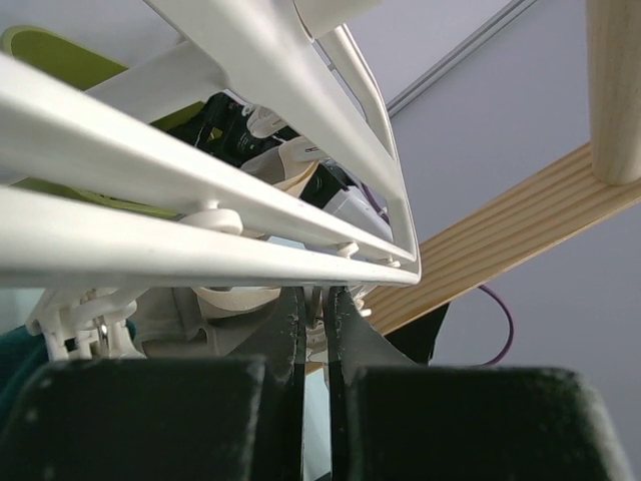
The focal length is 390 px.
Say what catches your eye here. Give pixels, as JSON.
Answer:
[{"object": "white clip peg", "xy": [318, 325]}]

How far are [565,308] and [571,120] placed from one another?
365mm

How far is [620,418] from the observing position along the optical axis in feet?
2.248

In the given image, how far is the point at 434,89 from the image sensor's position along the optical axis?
916mm

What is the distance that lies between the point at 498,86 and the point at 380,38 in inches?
11.23

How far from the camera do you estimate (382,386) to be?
0.110ft

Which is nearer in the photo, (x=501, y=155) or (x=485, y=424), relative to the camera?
(x=485, y=424)

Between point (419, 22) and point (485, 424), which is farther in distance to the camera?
point (419, 22)

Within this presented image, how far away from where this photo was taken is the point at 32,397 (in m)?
0.034

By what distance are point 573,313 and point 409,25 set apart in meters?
0.635

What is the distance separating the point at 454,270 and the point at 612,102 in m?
0.139

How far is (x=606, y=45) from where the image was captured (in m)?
0.168

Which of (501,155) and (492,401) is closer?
(492,401)

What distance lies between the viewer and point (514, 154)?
2.658 ft

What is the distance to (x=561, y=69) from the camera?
0.779 m

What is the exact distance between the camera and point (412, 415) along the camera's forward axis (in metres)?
0.032

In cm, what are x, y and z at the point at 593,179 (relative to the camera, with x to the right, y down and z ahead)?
(18.1, -4.3, 26.5)

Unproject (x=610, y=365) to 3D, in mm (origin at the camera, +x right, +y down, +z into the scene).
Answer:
(507, 222, 698)
